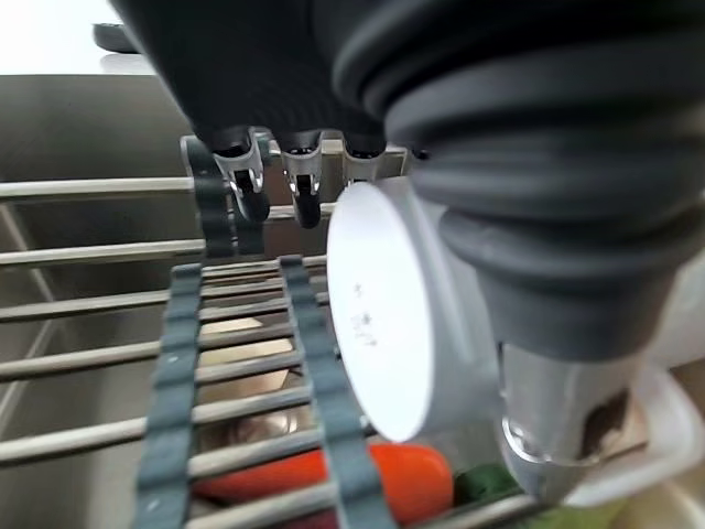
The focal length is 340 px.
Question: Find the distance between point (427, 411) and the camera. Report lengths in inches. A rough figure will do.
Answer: It's about 3 inches away.

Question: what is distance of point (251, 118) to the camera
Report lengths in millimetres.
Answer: Around 91 millimetres.

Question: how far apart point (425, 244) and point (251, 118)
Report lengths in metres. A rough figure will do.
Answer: Around 0.06 metres.

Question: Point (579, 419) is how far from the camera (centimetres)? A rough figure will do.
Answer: Approximately 7 centimetres.

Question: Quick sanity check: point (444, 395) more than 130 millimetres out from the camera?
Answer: No.

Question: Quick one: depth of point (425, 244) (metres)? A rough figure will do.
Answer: Approximately 0.08 metres.

